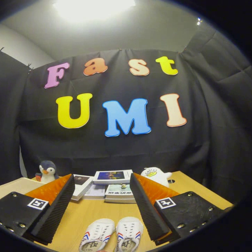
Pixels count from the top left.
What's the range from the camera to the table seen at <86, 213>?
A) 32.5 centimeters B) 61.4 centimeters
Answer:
A
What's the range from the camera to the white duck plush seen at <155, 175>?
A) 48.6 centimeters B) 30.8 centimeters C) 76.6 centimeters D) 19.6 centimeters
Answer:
A
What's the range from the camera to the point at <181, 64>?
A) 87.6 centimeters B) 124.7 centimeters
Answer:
A
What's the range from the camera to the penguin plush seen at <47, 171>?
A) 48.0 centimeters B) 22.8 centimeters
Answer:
A
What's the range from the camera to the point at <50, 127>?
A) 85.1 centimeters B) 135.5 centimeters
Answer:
A
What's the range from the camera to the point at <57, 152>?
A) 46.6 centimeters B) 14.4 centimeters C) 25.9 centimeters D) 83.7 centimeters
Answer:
D
